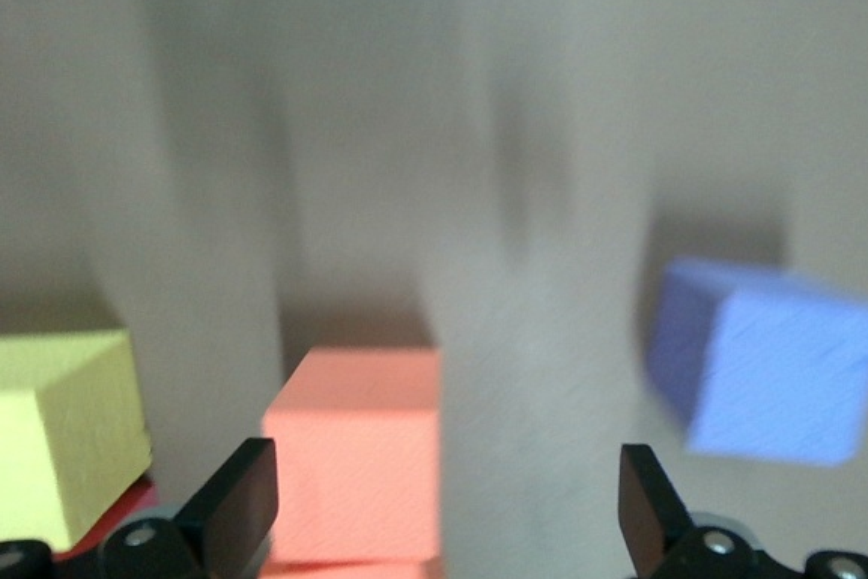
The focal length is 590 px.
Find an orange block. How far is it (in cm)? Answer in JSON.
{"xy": [352, 426], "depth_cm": 18.9}
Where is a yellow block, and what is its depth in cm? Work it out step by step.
Location: (75, 442)
Endpoints: (75, 333), (75, 543)
Size in the image = 543 - 333 = 210 px
True size ≈ 8.3 cm
Depth = focal length · true size / size in the image = 590 · 8.3 / 210 = 23.3 cm
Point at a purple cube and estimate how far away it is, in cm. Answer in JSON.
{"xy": [767, 358], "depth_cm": 20.2}
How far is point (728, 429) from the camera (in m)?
0.208
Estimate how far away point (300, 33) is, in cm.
23.0
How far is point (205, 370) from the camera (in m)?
0.257
